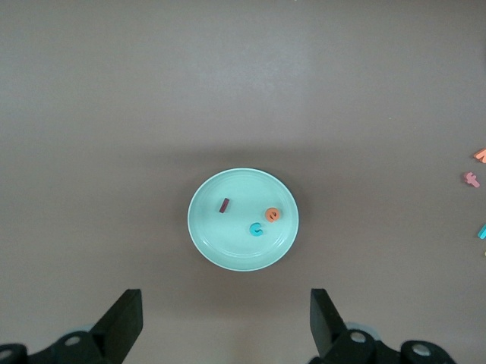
<question>Along the approach axis, how far is the green plate near (228, 242) ahead of the jaws? Reply in plain English.</question>
<answer>About 0.387 m along the axis.</answer>
